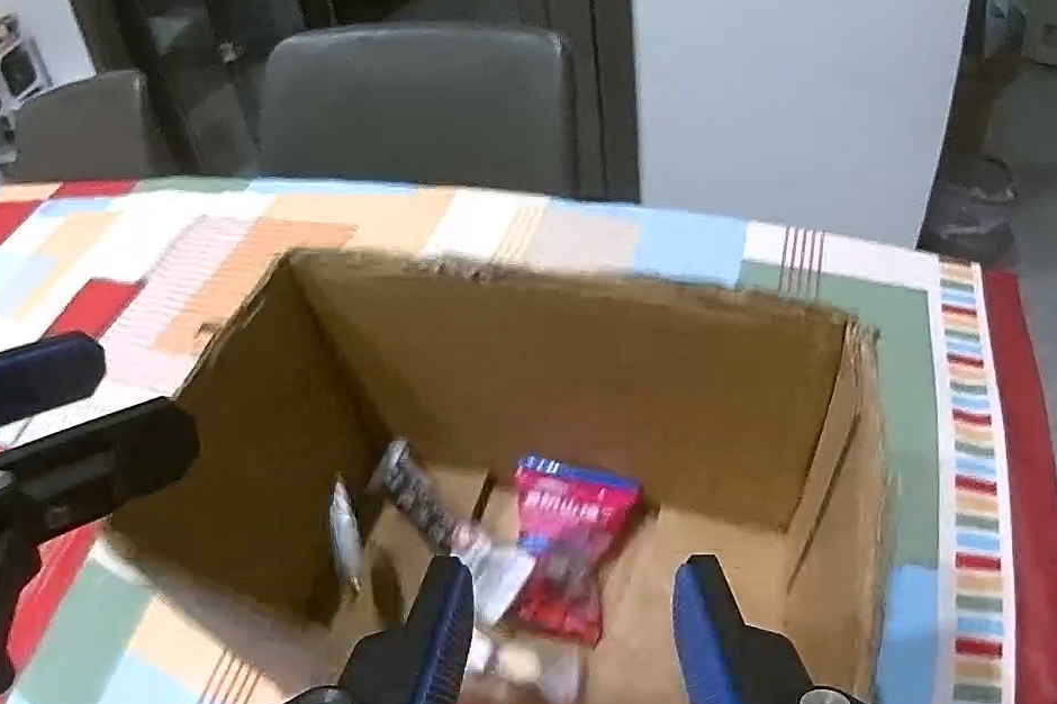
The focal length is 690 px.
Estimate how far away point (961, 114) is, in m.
1.414
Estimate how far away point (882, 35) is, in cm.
101.4
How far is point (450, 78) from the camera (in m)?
0.592
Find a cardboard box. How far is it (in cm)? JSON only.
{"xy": [740, 407], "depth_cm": 26.8}
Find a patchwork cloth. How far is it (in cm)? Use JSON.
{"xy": [146, 265], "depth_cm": 56.4}
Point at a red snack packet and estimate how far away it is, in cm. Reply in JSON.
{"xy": [571, 514], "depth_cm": 31.5}
